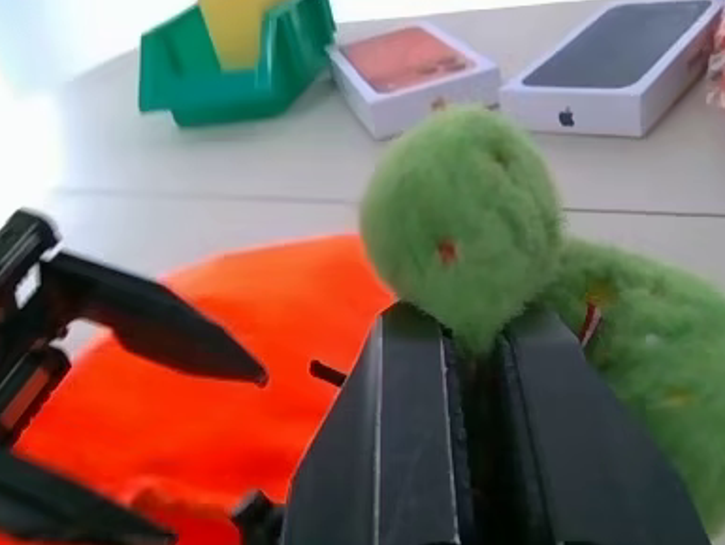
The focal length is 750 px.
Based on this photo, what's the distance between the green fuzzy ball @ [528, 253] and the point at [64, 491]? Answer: about 134 mm
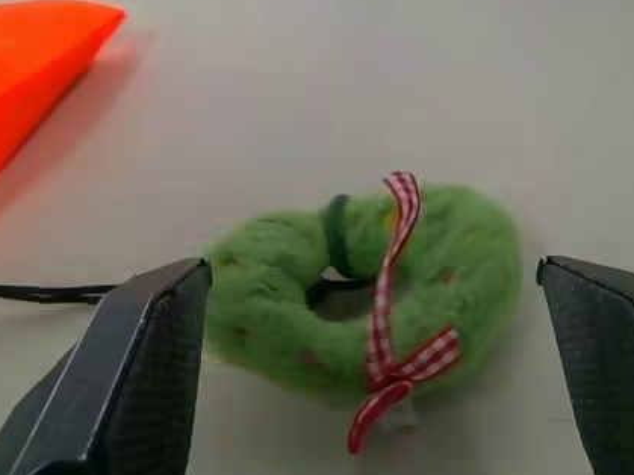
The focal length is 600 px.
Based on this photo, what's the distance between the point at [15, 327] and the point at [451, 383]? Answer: about 123 mm
